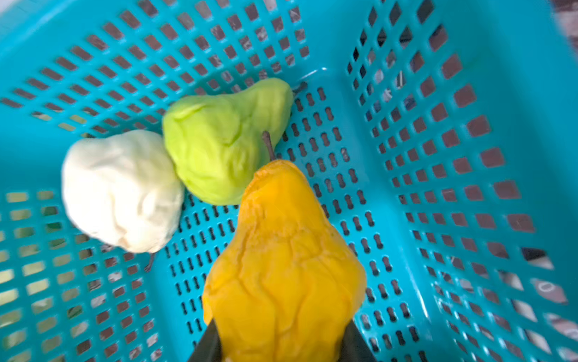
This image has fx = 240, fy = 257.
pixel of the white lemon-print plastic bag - not in view
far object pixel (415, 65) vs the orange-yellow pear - pixel (415, 65)
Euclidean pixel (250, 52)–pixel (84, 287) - 0.179 m
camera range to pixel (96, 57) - 0.121 m
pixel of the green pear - (217, 143)
